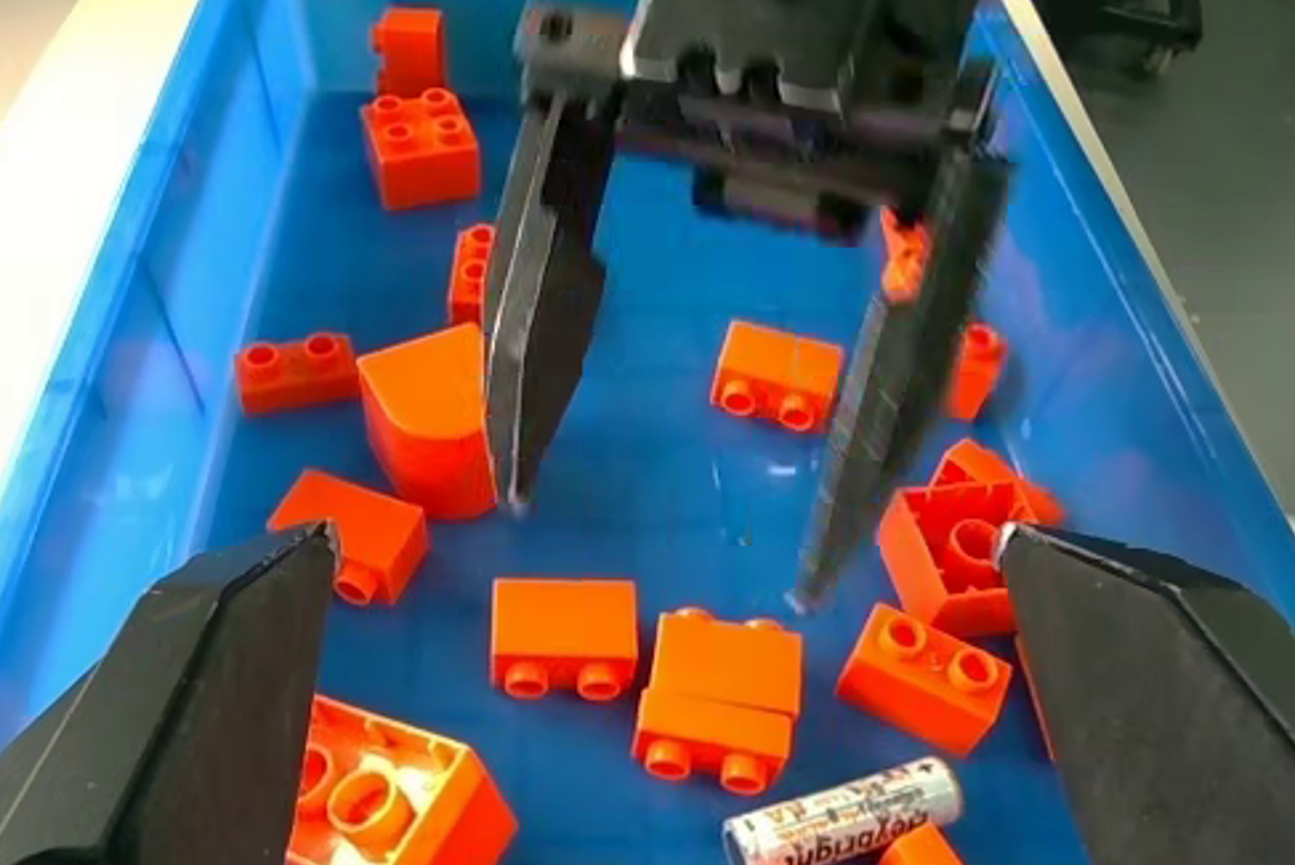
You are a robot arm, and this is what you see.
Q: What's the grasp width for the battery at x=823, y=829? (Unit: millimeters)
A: 12 mm
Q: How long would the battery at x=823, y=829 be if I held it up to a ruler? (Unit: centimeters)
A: 4.6 cm
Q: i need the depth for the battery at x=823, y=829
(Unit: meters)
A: 0.189 m
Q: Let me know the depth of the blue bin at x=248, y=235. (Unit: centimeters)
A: 28.3 cm
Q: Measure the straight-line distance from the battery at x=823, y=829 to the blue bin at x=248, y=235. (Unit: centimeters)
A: 21.1 cm
